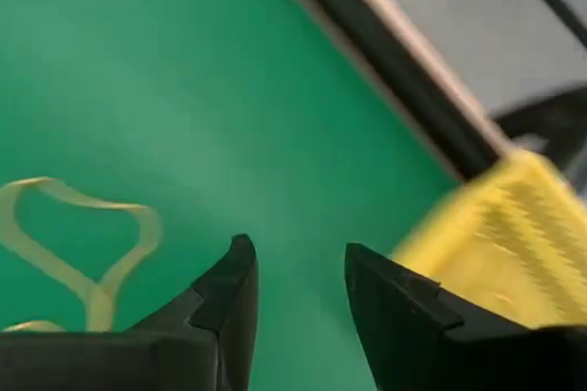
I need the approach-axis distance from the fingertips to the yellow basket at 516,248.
approx. 9.7 cm
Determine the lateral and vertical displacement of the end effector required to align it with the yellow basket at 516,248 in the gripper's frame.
right 13.5 cm; down 5.2 cm
